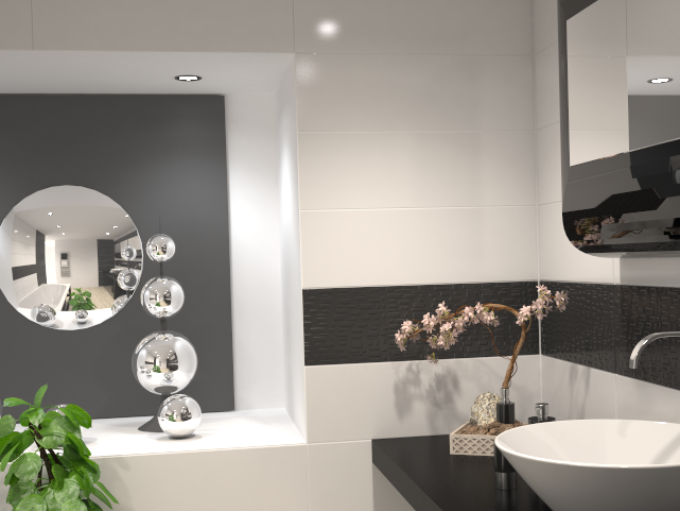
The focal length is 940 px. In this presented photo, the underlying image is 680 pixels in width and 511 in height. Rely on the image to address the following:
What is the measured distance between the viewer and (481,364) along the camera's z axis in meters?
3.48

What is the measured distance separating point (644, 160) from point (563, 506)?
0.80 meters

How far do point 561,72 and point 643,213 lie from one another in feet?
1.92

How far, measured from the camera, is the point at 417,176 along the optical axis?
11.3ft

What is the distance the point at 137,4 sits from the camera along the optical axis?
3.30 meters

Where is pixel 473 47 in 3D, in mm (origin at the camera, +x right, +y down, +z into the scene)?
(494, -767, 3486)

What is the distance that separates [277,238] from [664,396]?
207cm

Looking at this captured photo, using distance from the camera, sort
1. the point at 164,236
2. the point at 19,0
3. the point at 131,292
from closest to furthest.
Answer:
1. the point at 19,0
2. the point at 164,236
3. the point at 131,292

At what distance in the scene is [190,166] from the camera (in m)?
4.14

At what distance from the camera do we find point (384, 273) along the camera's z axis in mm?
3427

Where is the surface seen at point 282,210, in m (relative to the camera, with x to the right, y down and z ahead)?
(-0.24, -0.19, 4.01)

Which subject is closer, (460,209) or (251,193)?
(460,209)

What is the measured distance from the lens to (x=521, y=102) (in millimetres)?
3513

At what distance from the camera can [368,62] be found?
11.2 ft

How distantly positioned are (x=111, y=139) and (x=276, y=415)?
138 centimetres

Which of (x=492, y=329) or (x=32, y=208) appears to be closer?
(x=492, y=329)

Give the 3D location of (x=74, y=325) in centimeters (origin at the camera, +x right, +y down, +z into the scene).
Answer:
(-113, 30, 405)

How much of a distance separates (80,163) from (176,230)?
49 centimetres

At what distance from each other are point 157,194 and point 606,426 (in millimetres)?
2351

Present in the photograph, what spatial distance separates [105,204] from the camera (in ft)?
13.3

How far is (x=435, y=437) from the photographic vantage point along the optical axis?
11.2ft

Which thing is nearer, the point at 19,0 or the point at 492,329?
the point at 19,0

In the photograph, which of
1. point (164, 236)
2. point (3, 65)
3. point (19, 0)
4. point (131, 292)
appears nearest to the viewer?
point (19, 0)
